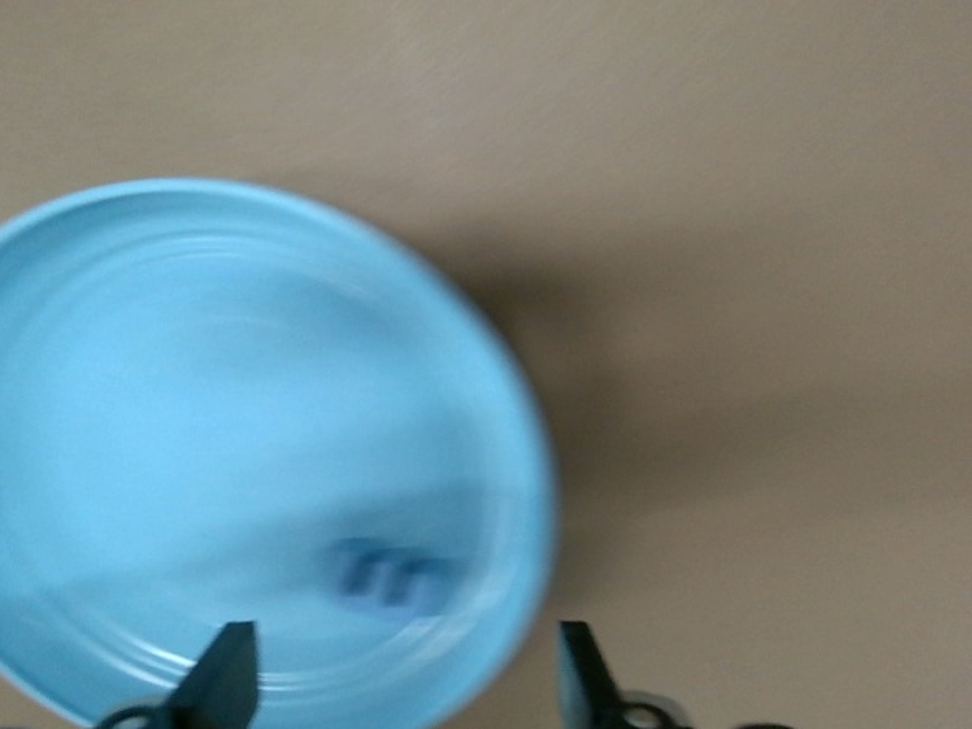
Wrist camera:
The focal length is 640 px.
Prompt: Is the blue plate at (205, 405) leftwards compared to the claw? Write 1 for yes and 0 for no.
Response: 1

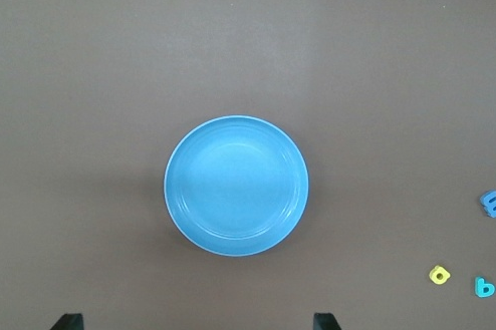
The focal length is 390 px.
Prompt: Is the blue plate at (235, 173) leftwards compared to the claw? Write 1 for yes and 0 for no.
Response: 0

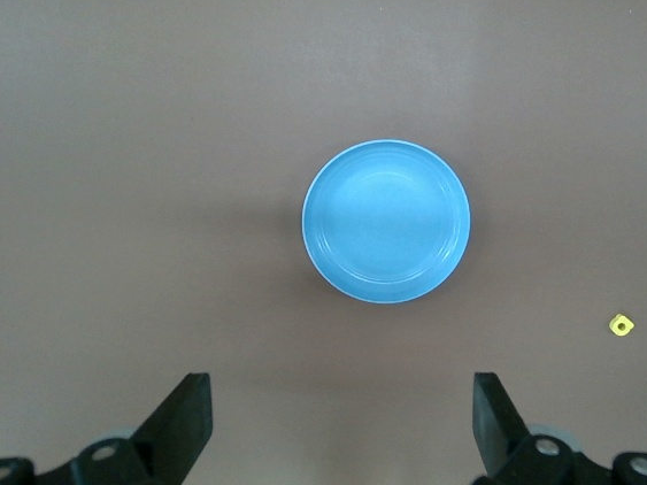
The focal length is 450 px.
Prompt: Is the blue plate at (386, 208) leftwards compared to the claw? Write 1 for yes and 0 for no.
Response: 0

